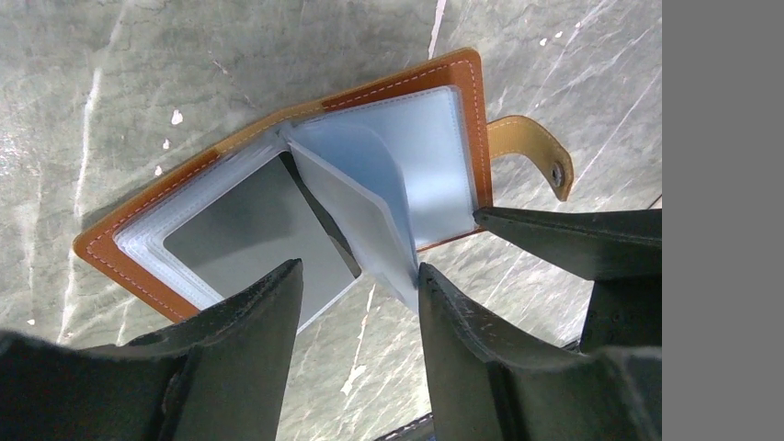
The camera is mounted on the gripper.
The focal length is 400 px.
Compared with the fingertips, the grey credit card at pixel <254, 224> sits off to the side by 4.2cm left.
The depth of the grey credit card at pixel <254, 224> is 15.7cm.
